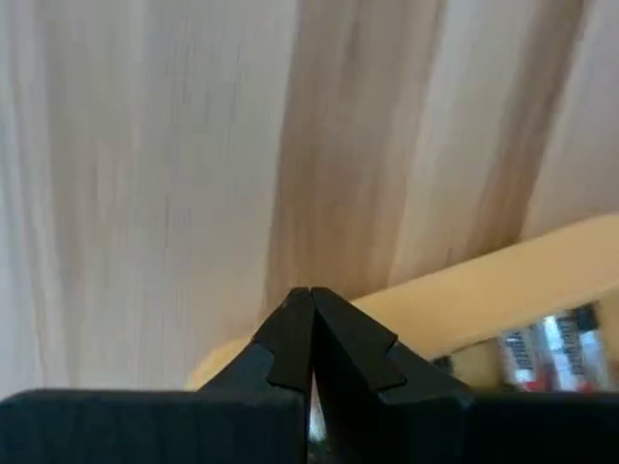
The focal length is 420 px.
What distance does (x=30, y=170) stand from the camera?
12.6cm

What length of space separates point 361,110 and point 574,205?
0.270 feet

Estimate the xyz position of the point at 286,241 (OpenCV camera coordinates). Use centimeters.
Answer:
(-0.8, 0.3, 14.3)

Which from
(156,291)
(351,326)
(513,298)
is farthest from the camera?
(156,291)

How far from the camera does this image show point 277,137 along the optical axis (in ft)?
0.434

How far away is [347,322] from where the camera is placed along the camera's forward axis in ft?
0.273

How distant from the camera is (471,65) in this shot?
0.133 meters

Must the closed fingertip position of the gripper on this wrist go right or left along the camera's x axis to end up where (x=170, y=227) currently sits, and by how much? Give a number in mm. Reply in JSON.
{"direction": "left", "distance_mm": 48}

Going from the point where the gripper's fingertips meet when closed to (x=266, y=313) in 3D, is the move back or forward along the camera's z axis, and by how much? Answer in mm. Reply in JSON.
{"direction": "forward", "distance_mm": 40}

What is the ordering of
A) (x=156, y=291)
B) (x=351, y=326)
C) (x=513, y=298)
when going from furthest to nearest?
1. (x=156, y=291)
2. (x=513, y=298)
3. (x=351, y=326)

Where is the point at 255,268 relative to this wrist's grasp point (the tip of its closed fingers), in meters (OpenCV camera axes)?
(-0.020, -0.007, 0.034)

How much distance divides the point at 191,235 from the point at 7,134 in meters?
0.064

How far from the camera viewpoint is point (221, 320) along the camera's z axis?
149 millimetres

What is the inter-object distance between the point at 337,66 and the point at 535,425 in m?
0.114

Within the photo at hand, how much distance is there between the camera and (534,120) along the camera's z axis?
0.460ft

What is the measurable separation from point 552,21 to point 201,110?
110 millimetres

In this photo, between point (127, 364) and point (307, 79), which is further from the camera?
point (127, 364)

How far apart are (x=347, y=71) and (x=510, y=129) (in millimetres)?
57

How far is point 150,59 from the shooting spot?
0.397 ft

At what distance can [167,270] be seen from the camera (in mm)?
141

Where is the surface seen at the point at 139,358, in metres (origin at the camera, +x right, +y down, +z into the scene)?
(-0.063, 0.047, 0.149)

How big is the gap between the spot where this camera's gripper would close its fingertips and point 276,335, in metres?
0.035

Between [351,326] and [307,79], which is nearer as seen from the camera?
[351,326]

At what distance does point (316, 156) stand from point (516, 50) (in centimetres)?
6.9

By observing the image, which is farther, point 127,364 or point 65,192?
point 127,364

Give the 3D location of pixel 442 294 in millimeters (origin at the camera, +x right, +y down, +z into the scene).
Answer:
(40, 19, 128)

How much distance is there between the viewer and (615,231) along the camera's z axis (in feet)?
0.465
